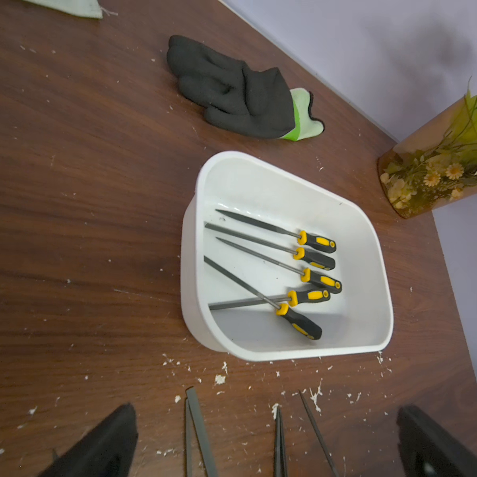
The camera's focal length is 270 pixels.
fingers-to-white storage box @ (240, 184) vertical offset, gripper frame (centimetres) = 3.0 up
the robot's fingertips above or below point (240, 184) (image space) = below
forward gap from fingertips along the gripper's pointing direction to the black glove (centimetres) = 32.6
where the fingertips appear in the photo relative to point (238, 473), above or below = above
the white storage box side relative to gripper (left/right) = left
